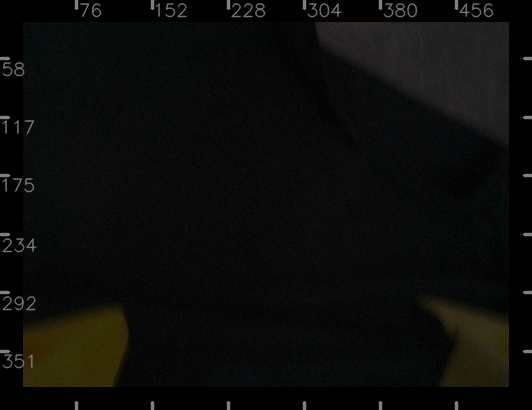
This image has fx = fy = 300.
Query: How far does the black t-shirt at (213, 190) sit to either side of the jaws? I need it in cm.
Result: Left: 3.7 centimetres
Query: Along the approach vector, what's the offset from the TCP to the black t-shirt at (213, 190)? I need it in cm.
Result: 12.5 centimetres
